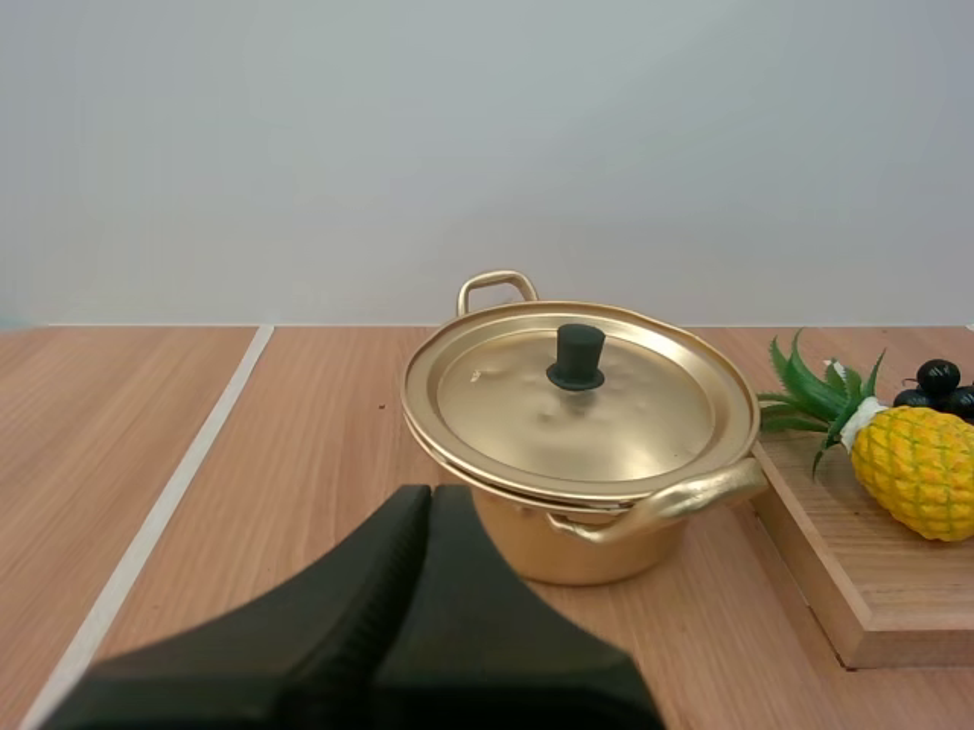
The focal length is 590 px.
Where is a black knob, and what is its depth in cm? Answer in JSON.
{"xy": [576, 358], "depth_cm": 27.3}
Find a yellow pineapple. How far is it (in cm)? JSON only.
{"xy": [913, 464], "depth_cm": 27.4}
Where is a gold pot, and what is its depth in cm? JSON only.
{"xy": [586, 441], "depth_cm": 25.1}
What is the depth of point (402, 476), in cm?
33.4
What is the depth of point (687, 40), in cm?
39.3
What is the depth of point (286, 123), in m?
0.407
